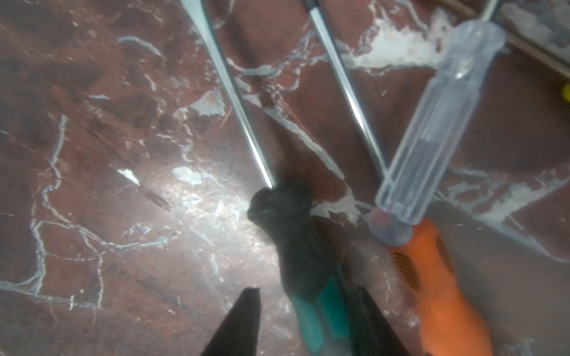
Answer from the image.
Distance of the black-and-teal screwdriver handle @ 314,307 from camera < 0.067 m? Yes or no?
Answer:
no
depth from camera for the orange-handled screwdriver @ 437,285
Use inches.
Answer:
The depth is 3.7 in.
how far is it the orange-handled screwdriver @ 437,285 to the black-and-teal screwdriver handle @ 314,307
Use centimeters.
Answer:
My estimate is 4.9 cm.
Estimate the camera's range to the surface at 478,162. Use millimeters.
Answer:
Looks like 98 mm.
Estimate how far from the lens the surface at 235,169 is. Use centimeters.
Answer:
Approximately 10.8 cm.
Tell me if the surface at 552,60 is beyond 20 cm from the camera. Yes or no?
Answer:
no
